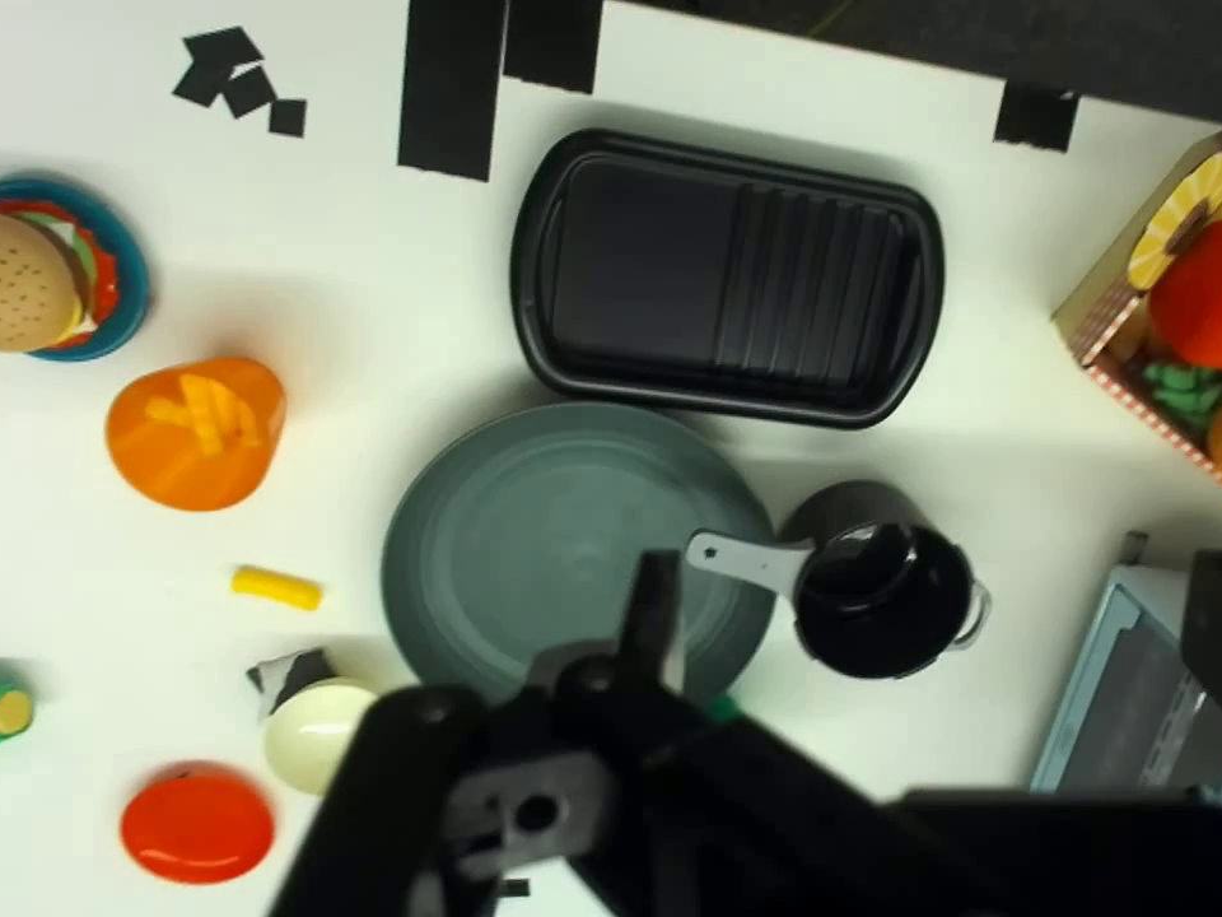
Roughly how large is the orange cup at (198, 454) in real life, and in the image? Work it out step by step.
True span ≈ 8.1 cm
Edges: (190, 363), (204, 511)
Span in pixels = sqrt((204 - 190)^2 + (511 - 363)^2) = 149 px
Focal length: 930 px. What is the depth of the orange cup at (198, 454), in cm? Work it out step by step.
Distance from the camera = focal length * true span / span in pixels = 930 * 8.1 / 149 = 50.6 cm
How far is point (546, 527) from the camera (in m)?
0.616
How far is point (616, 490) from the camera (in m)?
0.614
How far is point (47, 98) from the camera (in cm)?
48.1
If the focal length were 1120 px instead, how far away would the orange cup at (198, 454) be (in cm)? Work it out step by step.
Distance from the camera = focal length * true span / span in pixels = 1120 * 8.1 / 149 = 60.9 cm
